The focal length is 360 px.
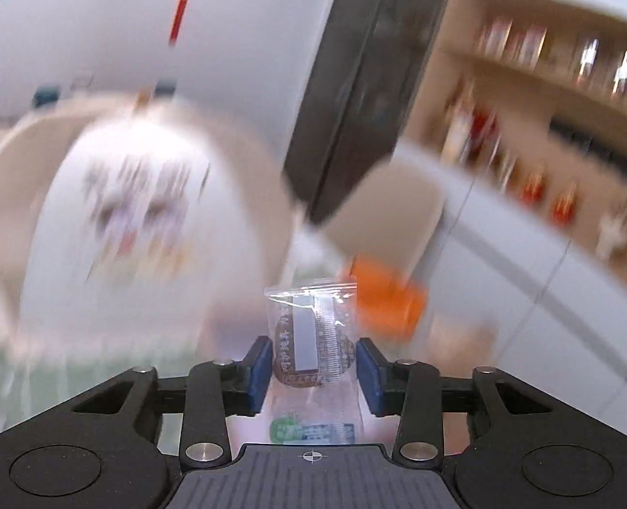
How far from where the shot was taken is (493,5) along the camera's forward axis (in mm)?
1141

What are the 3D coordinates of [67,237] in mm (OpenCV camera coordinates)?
(-304, -21, 377)

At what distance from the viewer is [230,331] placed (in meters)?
0.441

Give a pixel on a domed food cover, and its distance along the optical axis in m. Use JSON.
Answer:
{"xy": [130, 210], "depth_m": 0.425}

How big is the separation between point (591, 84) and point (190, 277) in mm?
1254

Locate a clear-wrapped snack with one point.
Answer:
(313, 343)

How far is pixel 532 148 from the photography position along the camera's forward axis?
120.3cm

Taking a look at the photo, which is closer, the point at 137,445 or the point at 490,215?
the point at 137,445

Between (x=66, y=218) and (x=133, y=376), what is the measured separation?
0.396 metres

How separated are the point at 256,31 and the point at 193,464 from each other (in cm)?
209.2

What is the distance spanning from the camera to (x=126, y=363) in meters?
0.391

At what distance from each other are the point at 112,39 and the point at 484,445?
1973 millimetres

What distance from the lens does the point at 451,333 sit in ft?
1.609

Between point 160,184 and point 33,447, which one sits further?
point 160,184

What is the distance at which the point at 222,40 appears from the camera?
1.650 meters

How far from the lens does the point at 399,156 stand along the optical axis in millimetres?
1456

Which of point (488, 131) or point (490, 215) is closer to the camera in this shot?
point (490, 215)

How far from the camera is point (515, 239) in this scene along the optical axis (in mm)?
1067

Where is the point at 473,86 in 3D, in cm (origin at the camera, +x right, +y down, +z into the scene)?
(71.0, -74.4, 137.8)
